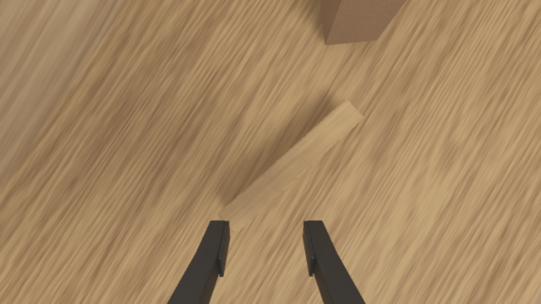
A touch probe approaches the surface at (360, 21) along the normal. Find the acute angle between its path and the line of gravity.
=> around 90°
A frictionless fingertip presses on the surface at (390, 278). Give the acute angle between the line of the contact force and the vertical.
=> around 0°
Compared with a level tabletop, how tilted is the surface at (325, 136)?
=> around 0°
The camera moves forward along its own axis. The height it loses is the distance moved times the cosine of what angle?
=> around 5°
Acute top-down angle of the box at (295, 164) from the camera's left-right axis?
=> around 42°
